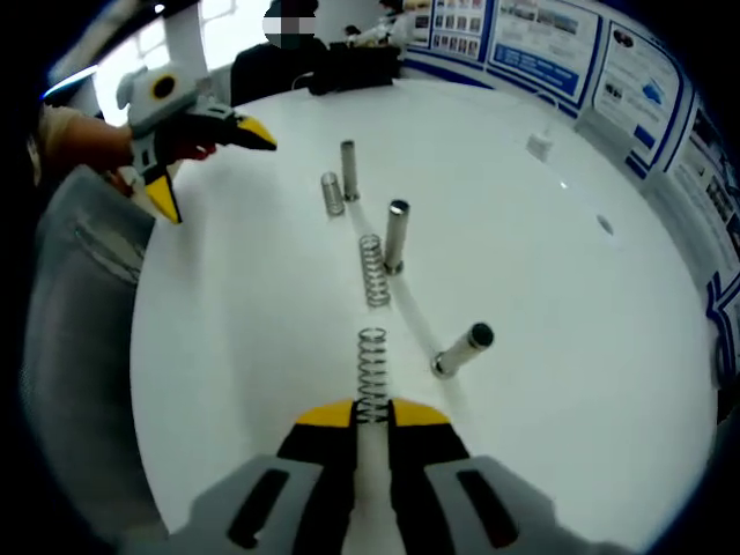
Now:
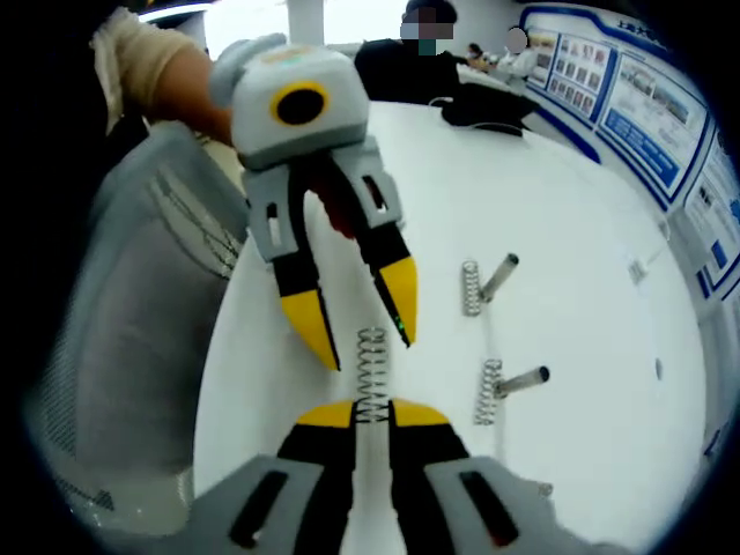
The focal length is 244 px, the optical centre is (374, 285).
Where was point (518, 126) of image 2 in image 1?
[387, 77]
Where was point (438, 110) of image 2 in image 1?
[305, 89]
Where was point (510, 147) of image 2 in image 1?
[382, 97]
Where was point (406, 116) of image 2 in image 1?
[276, 104]
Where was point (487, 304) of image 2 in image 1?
[355, 204]
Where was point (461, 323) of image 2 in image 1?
[330, 225]
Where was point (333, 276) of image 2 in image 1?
[213, 236]
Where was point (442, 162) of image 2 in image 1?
[305, 124]
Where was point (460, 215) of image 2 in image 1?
[321, 153]
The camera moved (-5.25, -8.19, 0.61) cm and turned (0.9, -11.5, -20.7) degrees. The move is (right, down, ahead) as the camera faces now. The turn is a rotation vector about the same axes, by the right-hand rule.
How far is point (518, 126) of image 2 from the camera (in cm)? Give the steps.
Match in image 1: (387, 77)
Lens distortion: too large to triangulate
Depth ~ 44.5 cm
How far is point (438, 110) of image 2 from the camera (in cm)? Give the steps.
Match in image 1: (305, 89)
Lens distortion: too large to triangulate
Depth ~ 49.7 cm
